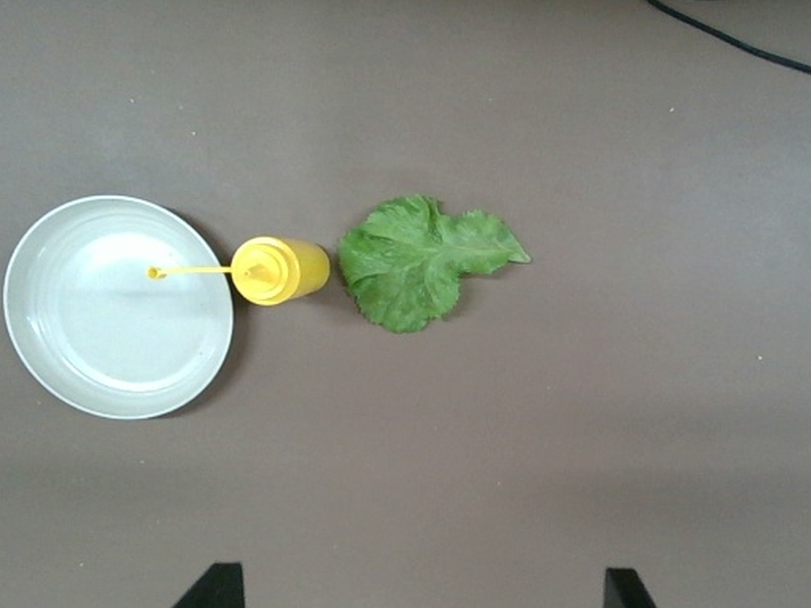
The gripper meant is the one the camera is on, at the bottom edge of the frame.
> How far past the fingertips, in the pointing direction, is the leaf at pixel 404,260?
15.9 in
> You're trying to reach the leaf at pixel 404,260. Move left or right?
Left
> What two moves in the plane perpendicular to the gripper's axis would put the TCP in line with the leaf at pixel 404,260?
Left 1.7 in, up 4.0 in
